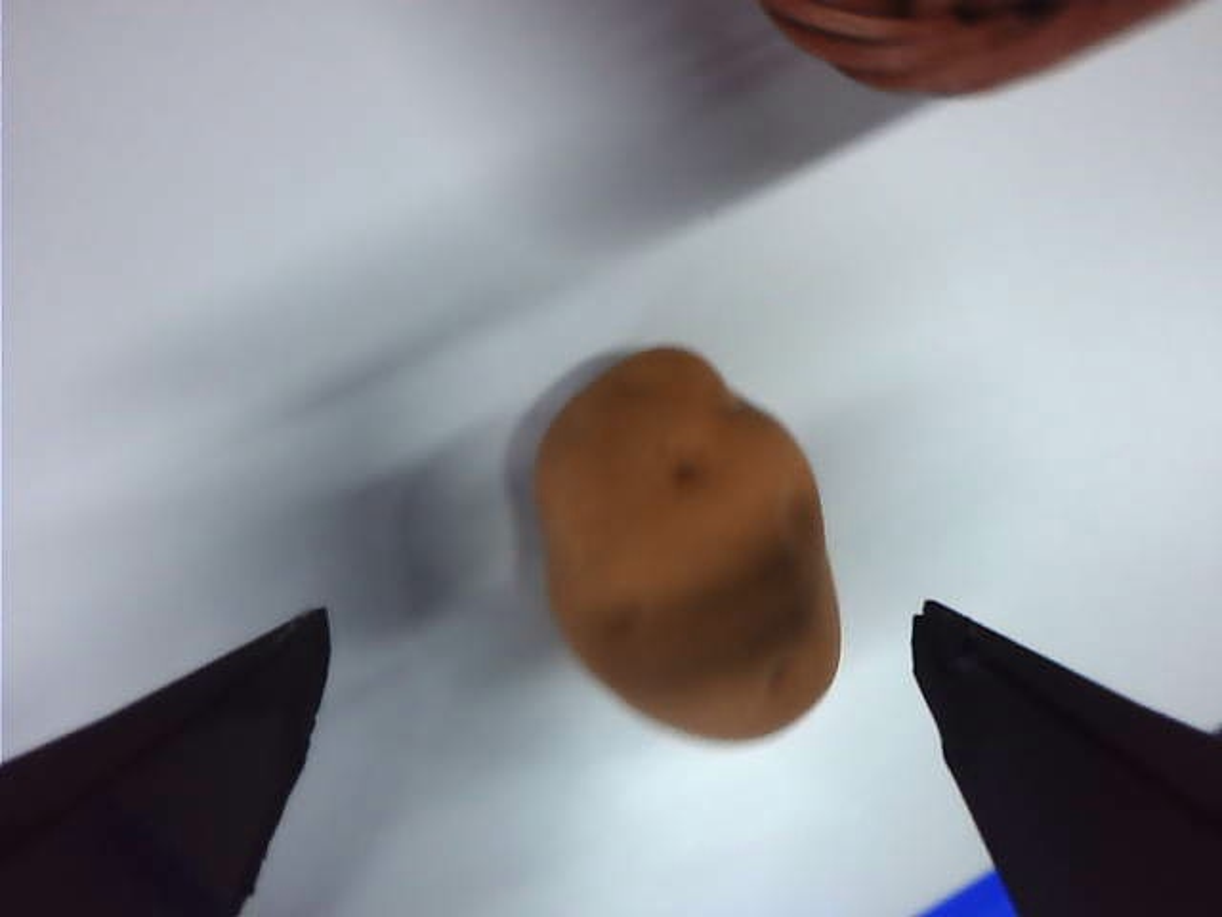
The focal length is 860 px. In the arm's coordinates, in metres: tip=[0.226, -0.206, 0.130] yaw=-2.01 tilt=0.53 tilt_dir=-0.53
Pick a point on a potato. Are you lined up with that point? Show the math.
Potato: at (686, 541)
Going straight down, the gripper lands at: (607, 624)
Error right in the image: about 0.017 m
Error up in the image: about 0.019 m
Image right, in the arm's axes = (cos(yaw), sin(yaw)) = (cos(-2.01), sin(-2.01)) = (-0.425, -0.905)
Image up, in the arm's axes = (-sin(yaw), cos(yaw)) = (0.905, -0.425)
Move = error right * image right + error up * image up = 0.017 * (-0.425, -0.905) + 0.019 * (0.905, -0.425) = (0.010, -0.023) m
Target = tip + move = (0.226, -0.206) + (0.010, -0.023) = (0.236, -0.229) m
Length of the move = sqrt(0.010^2 + (-0.023)^2) = 0.025 m
Lined up (within 0.02 m)? 0.025 >= 0.02, so no
